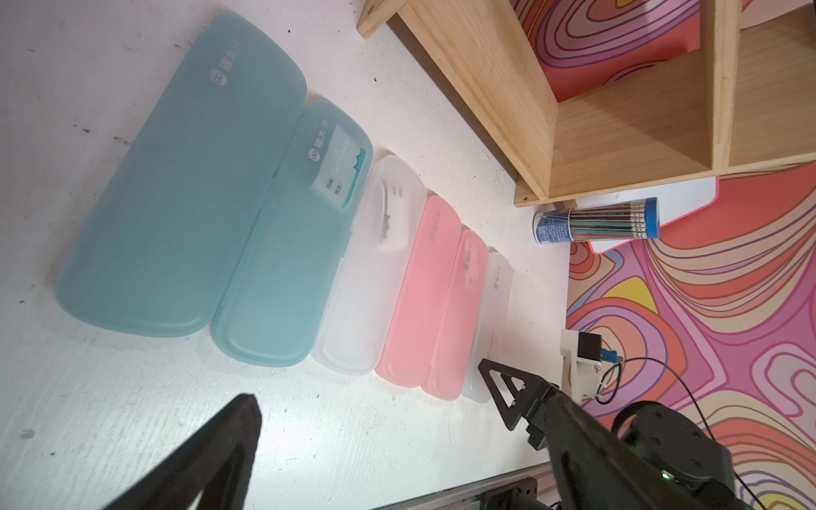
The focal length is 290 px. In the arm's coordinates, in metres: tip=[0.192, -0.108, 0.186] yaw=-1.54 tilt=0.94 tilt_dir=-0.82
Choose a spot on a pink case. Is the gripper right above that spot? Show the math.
Pink case: pixel (403, 367)
Spot straight below the gripper: (254, 341)
Offset right in the image ≈ 0.157 m
Offset up in the image ≈ -0.050 m
Image right, in the arm's axes = (cos(yaw), sin(yaw)) = (cos(-1.54), sin(-1.54)) = (0.031, -1.000)
Image up, in the arm's axes = (-sin(yaw), cos(yaw)) = (1.000, 0.031)
Move = offset right * image right + offset up * image up = 0.157 * (0.031, -1.000) + (-0.050) * (1.000, 0.031) = (-0.045, -0.159) m
Goal = tip + move = (0.192, -0.108) + (-0.045, -0.159) = (0.147, -0.267) m
Distance to move = sqrt((-0.045)^2 + (-0.159)^2) = 0.165 m
Lined up (within 0.02 m)? 0.165 >= 0.02, so no
